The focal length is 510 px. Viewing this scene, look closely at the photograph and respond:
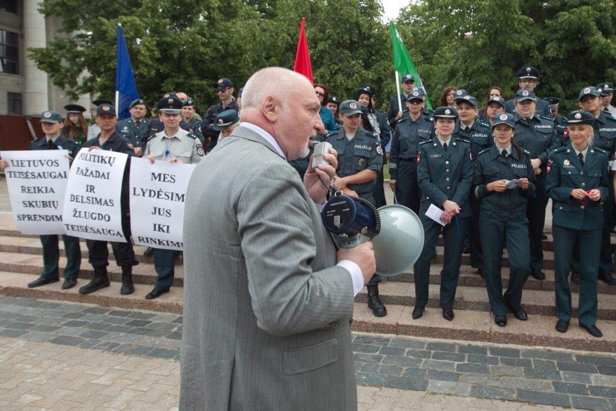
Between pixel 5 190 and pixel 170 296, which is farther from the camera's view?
pixel 5 190

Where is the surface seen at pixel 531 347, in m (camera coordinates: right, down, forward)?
(2.25, 1.43, 5.18)

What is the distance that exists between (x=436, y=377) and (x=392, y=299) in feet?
6.06

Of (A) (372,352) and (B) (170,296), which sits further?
(B) (170,296)

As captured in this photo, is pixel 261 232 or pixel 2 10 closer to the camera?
pixel 261 232

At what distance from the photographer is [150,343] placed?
551 cm

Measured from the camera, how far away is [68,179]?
6.87 meters

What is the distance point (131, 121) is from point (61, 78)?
1521 centimetres

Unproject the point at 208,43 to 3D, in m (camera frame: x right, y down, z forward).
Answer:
(-4.31, -6.96, 22.14)

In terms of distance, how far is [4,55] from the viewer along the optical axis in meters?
32.0

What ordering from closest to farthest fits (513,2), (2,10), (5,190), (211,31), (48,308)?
(48,308) < (513,2) < (5,190) < (211,31) < (2,10)

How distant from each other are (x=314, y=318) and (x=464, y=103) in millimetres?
5820

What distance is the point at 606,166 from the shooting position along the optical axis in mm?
5434

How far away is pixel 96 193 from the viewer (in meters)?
6.74

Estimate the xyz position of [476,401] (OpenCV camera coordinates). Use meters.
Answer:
(1.34, 1.56, 4.09)

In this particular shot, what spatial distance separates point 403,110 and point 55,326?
6.27m

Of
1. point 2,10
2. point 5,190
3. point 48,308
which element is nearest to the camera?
point 48,308

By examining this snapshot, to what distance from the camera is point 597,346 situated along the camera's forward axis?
199 inches

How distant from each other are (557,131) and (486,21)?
26.9 ft

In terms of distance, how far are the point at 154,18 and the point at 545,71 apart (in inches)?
592

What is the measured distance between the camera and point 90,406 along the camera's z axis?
417 cm

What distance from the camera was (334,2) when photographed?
18734mm

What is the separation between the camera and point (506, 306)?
5.79 metres
